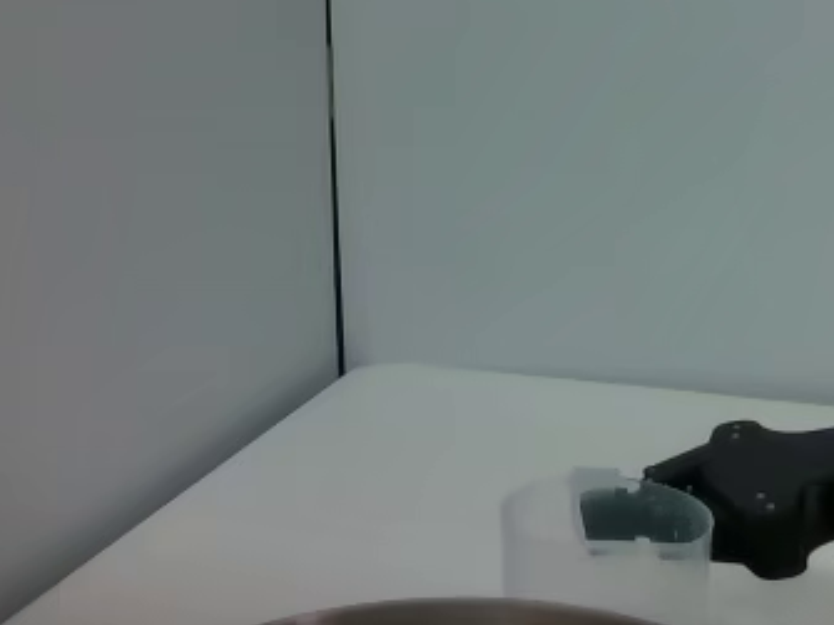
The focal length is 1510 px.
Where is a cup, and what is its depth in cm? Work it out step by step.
Location: (586, 544)
Edge pixels: (501, 521), (709, 562)
Size in the image = sqrt((709 - 501)^2 + (562 - 521)^2) = 212 px
Physical size: about 7.4 cm
Distance = focal length * physical size / size in the image = 1510 * 7.4 / 212 = 52.7 cm
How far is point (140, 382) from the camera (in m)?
0.743
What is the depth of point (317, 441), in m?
0.833
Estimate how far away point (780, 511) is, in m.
0.537
